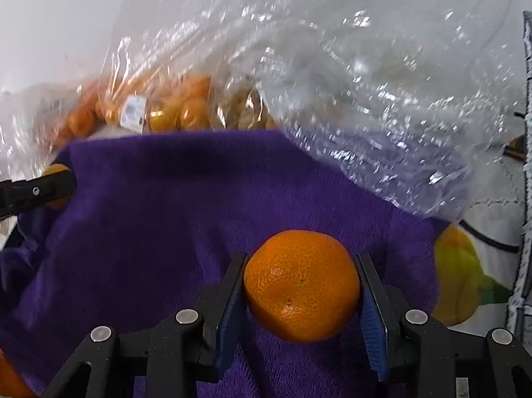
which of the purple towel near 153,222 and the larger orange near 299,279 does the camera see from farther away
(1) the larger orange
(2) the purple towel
2
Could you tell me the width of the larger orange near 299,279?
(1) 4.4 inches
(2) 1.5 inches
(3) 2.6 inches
2
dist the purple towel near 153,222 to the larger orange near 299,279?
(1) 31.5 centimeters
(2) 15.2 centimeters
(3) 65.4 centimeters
2
